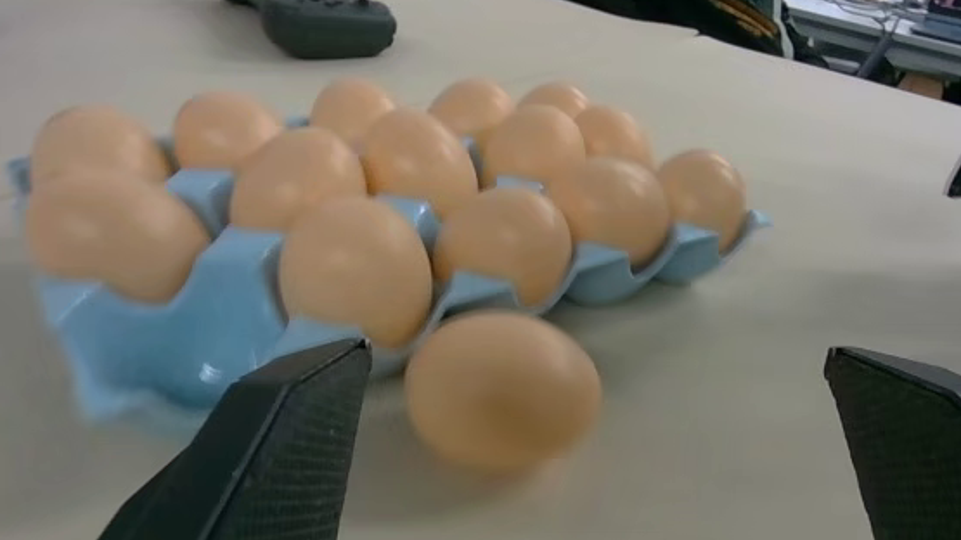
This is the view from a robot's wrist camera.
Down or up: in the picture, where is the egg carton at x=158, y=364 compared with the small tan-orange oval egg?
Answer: down
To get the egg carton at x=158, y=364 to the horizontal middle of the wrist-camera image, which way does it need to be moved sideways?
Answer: right
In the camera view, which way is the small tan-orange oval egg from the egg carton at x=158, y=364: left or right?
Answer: right
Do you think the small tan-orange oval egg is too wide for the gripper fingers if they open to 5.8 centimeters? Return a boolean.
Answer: false
